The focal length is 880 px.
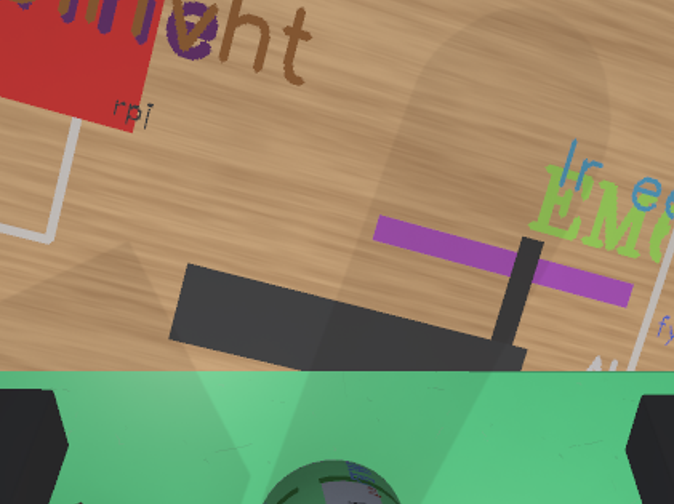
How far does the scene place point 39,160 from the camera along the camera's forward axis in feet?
1.163

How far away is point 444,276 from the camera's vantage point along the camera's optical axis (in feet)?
1.244

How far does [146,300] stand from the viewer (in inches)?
14.42

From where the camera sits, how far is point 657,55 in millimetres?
377

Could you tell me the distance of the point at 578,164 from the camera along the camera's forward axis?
379mm

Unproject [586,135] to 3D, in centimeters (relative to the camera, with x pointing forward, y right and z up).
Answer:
(37.8, 10.7, 5.0)

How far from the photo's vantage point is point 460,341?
1.260 feet

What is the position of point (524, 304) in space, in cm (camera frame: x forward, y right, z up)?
(38.5, 8.3, -2.3)

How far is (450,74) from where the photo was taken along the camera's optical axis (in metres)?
0.368

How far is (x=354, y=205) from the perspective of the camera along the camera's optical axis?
37.1cm

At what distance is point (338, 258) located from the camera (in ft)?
1.224

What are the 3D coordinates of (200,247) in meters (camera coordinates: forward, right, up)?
(0.366, -0.056, 0.002)
